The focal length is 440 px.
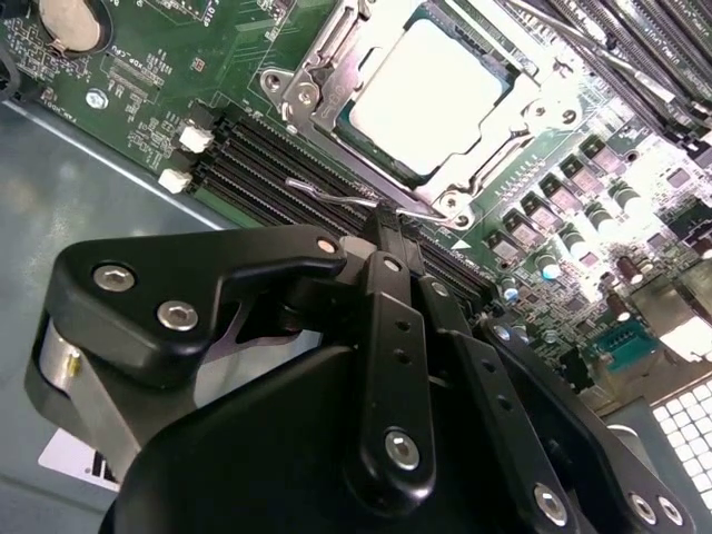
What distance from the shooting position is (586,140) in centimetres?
16.6

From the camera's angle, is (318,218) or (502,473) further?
(318,218)

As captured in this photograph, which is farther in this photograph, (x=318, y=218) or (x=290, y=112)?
(x=318, y=218)

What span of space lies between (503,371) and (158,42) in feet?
0.513

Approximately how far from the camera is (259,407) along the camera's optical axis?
0.067 m

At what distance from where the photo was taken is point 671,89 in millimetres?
151

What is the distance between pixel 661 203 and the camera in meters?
0.179

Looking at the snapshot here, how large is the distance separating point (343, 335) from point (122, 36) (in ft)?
0.446

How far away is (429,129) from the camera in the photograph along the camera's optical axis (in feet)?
0.524

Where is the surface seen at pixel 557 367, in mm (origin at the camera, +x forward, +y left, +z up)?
(236, -110, -55)

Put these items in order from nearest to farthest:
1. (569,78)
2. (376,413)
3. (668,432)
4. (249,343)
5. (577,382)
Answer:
(376,413), (249,343), (569,78), (668,432), (577,382)

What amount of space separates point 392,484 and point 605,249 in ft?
0.577

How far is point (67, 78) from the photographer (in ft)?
0.540

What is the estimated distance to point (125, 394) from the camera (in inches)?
2.64

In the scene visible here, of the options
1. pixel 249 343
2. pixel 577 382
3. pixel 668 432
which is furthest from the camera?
pixel 577 382

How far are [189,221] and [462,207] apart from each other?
0.113m

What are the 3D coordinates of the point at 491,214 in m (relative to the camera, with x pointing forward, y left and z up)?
(0.186, -0.058, 0.021)

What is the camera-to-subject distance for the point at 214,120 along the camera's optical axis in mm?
153

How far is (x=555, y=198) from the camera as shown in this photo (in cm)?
17.3

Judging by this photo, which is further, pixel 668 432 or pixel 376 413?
pixel 668 432

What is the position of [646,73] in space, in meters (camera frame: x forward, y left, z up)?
(0.149, -0.100, 0.065)

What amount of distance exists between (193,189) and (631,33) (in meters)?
0.164

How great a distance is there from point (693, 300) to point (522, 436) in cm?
15.8
